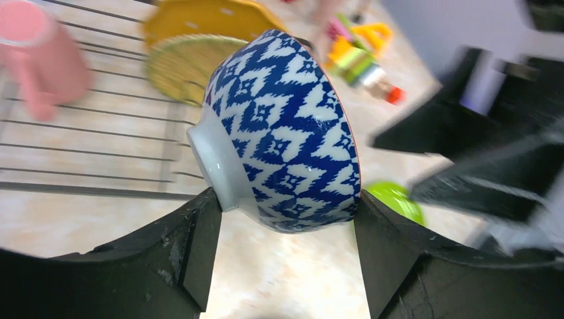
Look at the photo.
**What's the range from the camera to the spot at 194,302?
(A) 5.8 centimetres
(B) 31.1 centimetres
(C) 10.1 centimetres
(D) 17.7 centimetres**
C

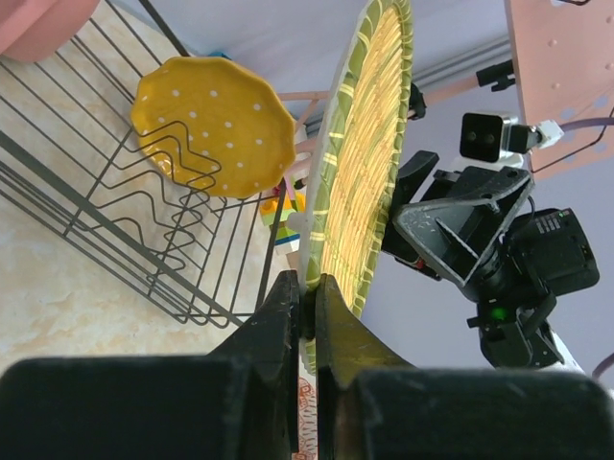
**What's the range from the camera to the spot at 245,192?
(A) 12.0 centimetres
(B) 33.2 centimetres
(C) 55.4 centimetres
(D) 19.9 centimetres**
C

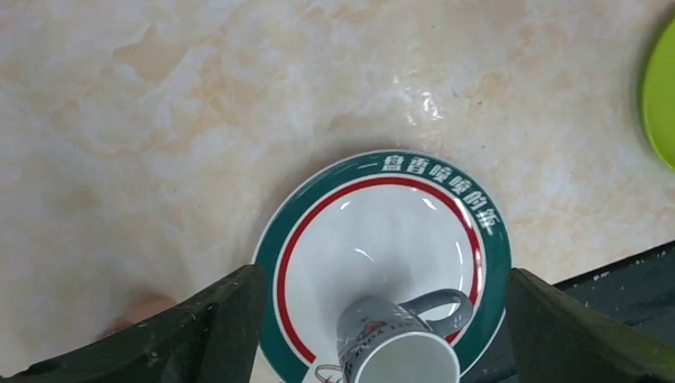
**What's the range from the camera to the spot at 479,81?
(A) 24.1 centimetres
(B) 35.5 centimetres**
B

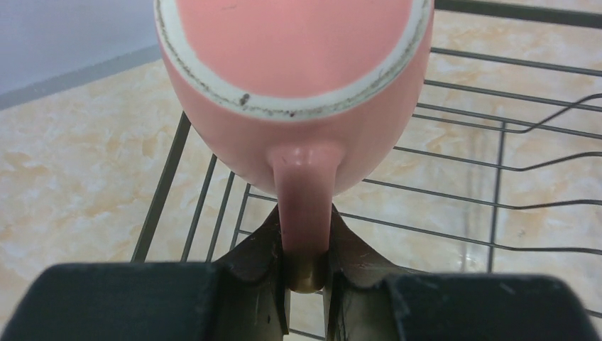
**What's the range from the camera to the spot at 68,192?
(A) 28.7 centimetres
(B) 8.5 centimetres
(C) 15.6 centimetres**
A

